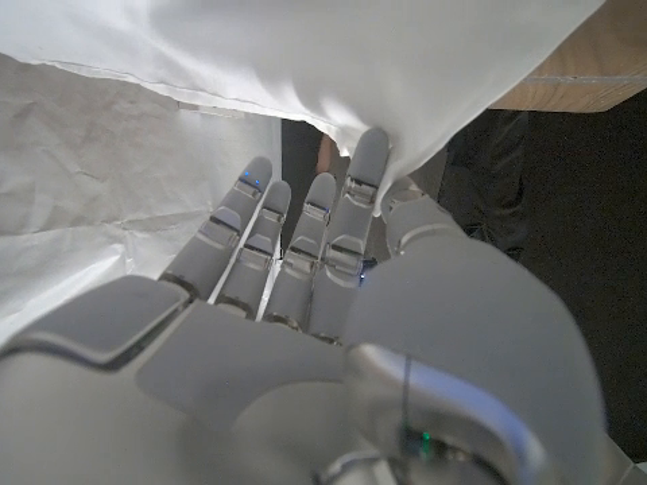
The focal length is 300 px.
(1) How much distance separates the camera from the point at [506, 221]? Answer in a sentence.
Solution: It's about 84 cm away.
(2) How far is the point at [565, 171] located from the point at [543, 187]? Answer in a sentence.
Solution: My estimate is 9 cm.
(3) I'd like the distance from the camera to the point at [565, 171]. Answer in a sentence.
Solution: Its depth is about 145 cm.
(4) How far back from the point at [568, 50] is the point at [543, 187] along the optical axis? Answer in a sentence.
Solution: Depth difference is 126 cm.
